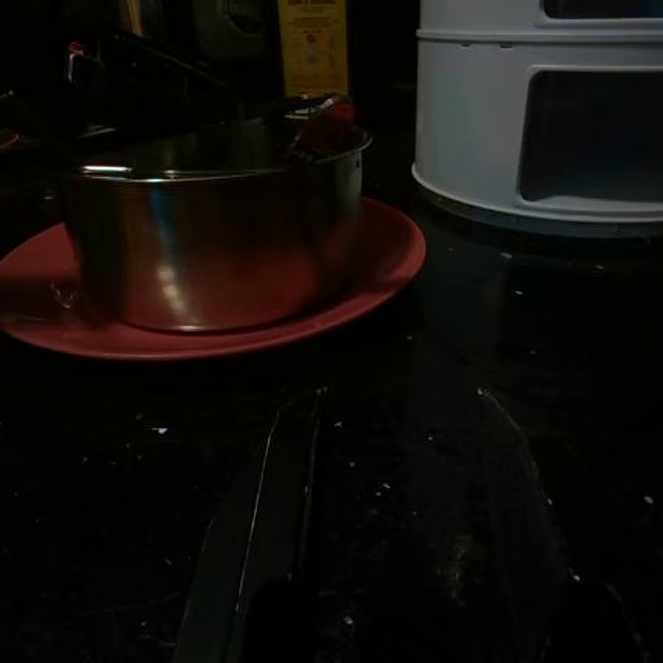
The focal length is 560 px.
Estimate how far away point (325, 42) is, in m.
0.563
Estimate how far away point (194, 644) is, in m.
0.060
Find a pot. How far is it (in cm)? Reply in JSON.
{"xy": [200, 231], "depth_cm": 22.2}
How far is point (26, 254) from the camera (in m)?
0.294
